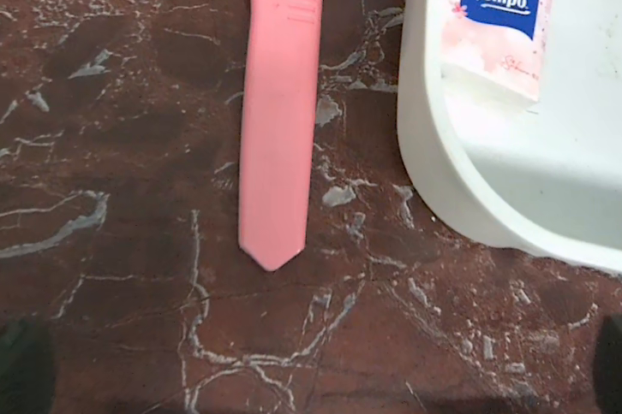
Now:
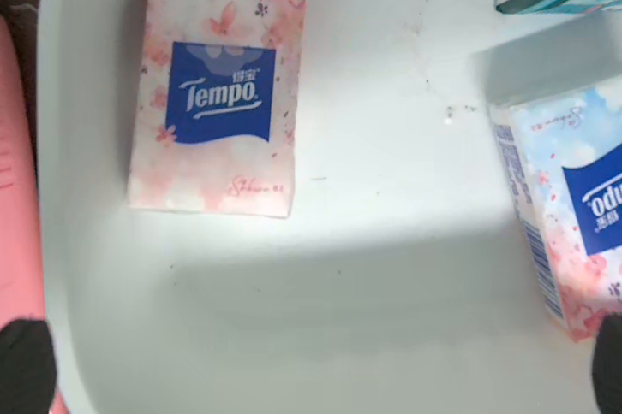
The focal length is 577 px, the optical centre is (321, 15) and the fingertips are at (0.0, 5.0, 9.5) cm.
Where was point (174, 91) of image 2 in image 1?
out of view
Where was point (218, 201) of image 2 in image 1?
[493, 67]
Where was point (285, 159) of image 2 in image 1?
[541, 59]
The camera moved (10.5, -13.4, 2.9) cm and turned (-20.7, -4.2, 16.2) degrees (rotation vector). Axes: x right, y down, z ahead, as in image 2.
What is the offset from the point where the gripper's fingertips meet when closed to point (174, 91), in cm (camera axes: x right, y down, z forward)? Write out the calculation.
Same point in image 1: out of view, so can't triangulate
Depth by eye ≈ 18.2 cm
Right of the camera = (x - centre x) × depth / focal length = (174 - 321) × 18.2 / 577 = -4.6 cm
Down from the camera = (y - centre y) × depth / focal length = (91 - 15) × 18.2 / 577 = 2.4 cm
Offset = (right, down, depth) - fingertips = (-4.6, 2.4, 18.2) - (0.0, 5.0, 9.5) = (-4.6, -2.6, 8.7) cm
Between the fingers? no
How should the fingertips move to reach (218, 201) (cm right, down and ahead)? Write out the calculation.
Same point in image 1: (493, 67)
Lens distortion: small
Corrected for the turn = (493, 67) rotated by (20.7, 4.2, -16.2) degrees = (527, -206)
Shift in y = -206 - 201 = -407 px
Pixels from centre = -206 - 15 = -221 px
Depth = (focal length × move down - pixels from centre × move ahead) / shift = (577 × (-13.4) - (-221) × 2.9) / (-407) = (-7731.8 - (-640.9)) / (-407) = -7090.9 / (-407) = 17.4 cm
Right of the camera ≈ -3.1 cm
Down from the camera ≈ 5.3 cm
Offset = (right, down, depth) - fingertips = (-3.1, 5.3, 17.4) - (0.0, 5.0, 9.5) = (-3.1, 0.3, 7.9) cm
Between the fingers? no
